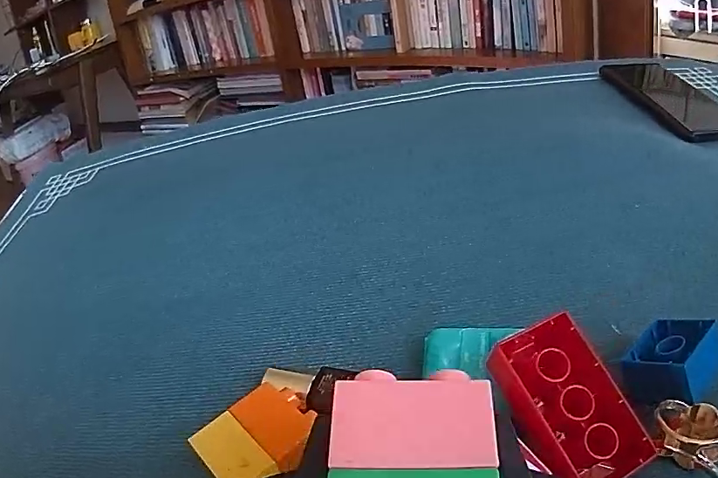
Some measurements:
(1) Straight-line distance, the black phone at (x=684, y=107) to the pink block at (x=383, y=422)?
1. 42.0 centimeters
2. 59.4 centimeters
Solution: 1.
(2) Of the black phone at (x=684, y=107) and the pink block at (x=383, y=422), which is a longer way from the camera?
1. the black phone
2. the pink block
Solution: 1.
